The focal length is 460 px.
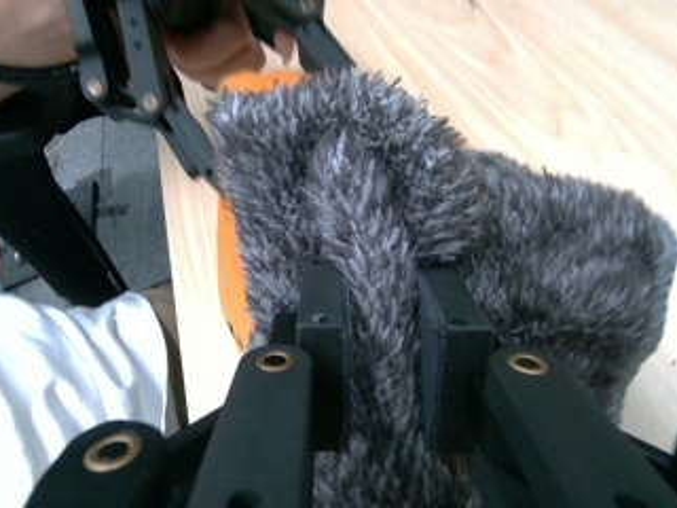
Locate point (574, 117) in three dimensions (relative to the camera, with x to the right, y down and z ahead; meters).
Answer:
(0.133, -0.077, 0.262)

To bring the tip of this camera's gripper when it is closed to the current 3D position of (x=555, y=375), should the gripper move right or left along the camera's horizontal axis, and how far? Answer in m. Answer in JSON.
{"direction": "right", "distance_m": 0.025}

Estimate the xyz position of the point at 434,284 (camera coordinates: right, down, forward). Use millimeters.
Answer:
(17, 6, 84)

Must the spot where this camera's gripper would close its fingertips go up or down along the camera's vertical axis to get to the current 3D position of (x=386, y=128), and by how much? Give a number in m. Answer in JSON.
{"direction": "up", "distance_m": 0.032}

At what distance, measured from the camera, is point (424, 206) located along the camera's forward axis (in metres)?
0.087

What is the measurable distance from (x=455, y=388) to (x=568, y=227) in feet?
0.138

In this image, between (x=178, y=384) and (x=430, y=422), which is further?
(x=178, y=384)

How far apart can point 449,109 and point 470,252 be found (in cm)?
22.2

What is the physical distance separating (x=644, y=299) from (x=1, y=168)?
0.442m

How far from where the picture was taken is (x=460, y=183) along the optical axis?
0.087m

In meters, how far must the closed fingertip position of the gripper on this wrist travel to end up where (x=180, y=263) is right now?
0.187

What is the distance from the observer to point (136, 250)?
4.162 feet

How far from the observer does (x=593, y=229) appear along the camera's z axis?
9.3 centimetres

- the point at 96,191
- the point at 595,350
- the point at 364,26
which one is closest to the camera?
the point at 595,350

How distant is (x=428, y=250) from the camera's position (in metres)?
0.089

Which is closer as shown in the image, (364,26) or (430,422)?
(430,422)

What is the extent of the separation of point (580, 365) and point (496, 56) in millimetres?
266

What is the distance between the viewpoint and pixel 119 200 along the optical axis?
1.403 metres

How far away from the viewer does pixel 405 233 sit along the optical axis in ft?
0.286

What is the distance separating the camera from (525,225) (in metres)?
0.093

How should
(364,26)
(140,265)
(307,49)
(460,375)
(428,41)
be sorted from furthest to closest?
1. (140,265)
2. (364,26)
3. (428,41)
4. (307,49)
5. (460,375)

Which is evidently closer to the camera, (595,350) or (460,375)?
(460,375)

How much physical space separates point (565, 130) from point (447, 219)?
211 millimetres

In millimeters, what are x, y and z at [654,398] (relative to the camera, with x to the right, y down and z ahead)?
(121, 55, 177)

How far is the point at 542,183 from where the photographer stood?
0.307 ft

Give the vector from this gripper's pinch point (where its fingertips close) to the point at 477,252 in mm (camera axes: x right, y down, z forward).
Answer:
(22, -9, -20)

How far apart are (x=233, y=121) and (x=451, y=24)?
30.6 centimetres
